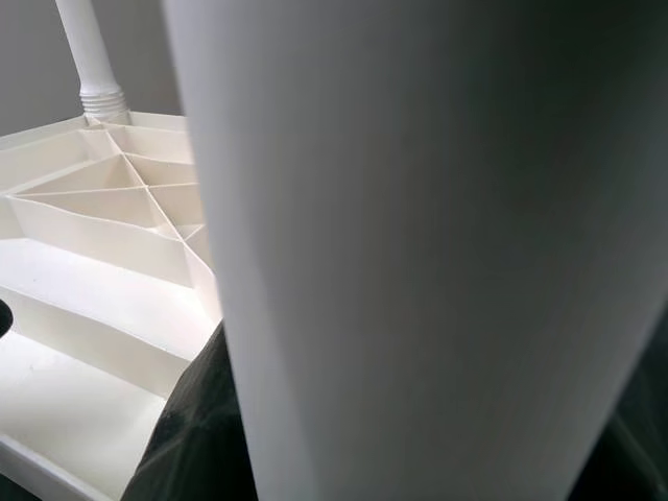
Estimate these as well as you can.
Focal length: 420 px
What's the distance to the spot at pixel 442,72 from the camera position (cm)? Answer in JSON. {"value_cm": 4.2}
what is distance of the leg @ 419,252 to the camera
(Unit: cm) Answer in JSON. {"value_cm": 4.9}
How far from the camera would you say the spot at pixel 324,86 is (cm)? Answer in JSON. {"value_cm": 4.5}
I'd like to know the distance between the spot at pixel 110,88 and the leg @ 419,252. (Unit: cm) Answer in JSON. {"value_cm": 50.5}
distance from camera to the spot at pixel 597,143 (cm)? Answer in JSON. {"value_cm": 4.3}
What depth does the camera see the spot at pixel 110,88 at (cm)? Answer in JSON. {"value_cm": 45.4}
